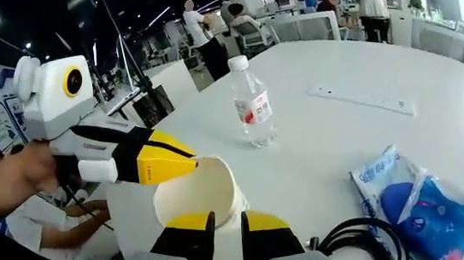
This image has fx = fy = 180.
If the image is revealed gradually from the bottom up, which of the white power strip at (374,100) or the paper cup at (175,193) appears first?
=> the paper cup
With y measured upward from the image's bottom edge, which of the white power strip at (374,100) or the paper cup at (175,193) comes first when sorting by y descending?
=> the white power strip
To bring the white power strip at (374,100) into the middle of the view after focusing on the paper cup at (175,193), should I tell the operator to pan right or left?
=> right
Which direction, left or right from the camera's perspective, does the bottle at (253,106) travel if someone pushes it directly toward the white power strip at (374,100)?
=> right
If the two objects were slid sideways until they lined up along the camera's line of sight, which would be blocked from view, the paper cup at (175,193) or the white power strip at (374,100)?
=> the white power strip
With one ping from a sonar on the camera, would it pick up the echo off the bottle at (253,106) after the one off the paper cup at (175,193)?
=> yes
